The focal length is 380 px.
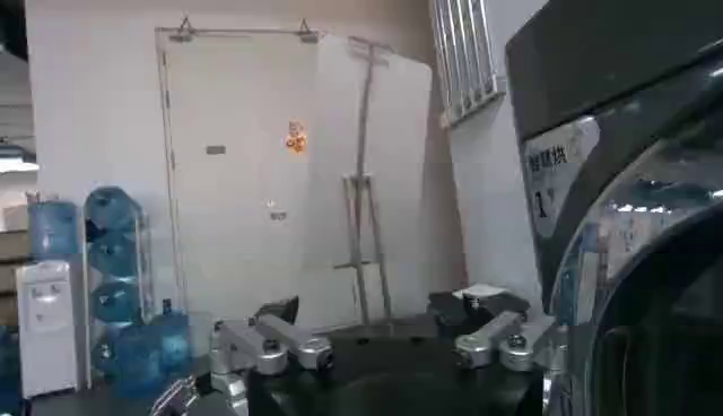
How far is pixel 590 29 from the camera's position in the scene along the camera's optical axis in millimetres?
372

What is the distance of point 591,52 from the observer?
14.72 inches

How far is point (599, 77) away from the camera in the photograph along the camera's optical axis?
36.8cm

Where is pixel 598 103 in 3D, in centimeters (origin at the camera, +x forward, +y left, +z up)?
(37.0, -23.2, 11.2)

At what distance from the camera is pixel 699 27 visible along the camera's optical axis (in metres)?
0.289

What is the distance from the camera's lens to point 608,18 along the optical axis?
1.161 feet

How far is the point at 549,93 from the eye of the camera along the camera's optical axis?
42.6 cm

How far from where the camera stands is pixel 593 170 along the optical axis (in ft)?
1.242

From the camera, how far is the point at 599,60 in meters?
0.367

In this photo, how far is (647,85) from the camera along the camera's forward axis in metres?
0.325
